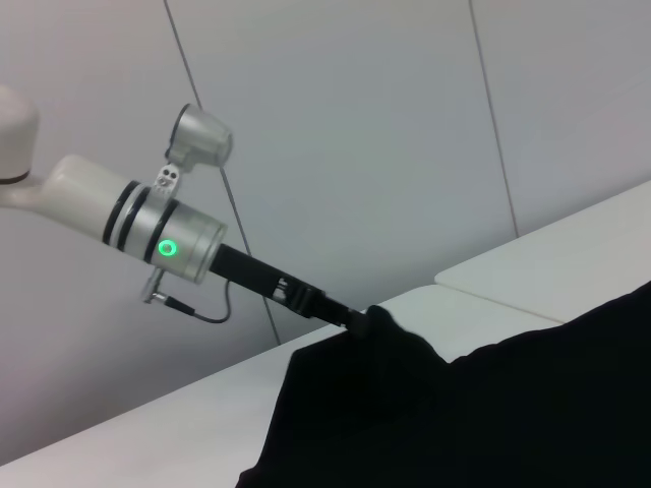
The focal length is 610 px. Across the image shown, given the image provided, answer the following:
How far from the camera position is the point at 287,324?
2.765ft

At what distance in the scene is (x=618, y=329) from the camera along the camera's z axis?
557 millimetres

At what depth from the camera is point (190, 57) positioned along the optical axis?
73.1cm

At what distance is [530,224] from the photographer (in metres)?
0.934

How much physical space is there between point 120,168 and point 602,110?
0.699 m

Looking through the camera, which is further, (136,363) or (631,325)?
(136,363)

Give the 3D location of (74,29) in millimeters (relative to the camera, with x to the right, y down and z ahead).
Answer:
(-282, -238, 684)

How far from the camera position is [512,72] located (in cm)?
87.5

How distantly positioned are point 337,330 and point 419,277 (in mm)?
192

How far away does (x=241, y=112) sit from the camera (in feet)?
2.512

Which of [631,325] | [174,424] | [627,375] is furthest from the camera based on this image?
[174,424]

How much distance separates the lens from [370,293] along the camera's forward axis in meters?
0.869

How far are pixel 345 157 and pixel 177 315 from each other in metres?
0.301

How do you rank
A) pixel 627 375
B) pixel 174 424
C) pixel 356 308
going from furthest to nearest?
1. pixel 356 308
2. pixel 174 424
3. pixel 627 375

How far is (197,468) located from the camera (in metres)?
0.541

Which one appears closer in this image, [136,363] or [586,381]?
[586,381]

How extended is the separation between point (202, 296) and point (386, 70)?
14.97 inches

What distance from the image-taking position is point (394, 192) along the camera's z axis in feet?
2.794

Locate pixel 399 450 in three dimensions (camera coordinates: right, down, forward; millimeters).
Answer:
(50, 151, 458)

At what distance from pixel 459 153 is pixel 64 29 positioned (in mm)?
520

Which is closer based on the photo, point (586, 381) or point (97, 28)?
point (586, 381)

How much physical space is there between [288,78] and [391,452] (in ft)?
1.614

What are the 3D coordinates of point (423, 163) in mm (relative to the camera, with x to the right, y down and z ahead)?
(128, -116, 857)
